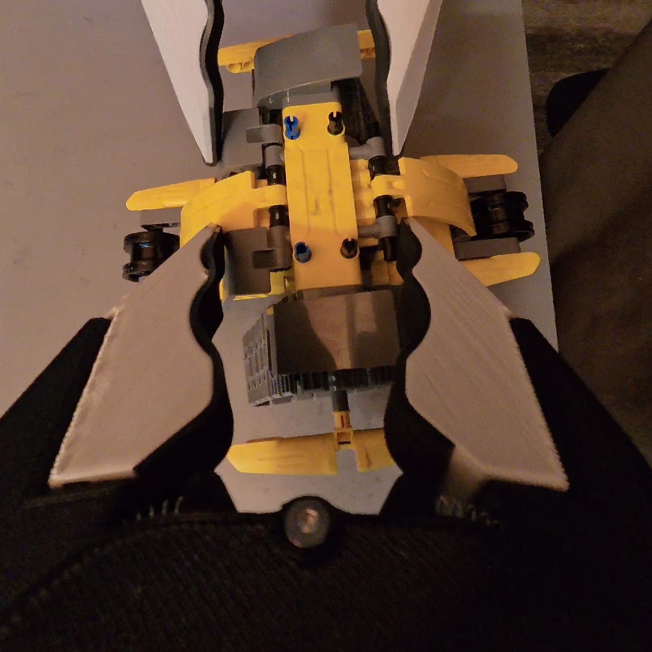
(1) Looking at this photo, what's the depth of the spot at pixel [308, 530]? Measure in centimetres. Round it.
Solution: 6cm
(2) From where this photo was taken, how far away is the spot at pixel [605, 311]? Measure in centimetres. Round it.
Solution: 23cm
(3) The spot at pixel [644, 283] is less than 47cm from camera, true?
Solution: yes
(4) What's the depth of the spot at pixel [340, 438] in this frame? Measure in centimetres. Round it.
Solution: 16cm
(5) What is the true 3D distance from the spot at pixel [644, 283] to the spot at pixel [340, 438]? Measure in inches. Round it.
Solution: 7in
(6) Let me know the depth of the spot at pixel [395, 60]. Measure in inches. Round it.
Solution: 5in
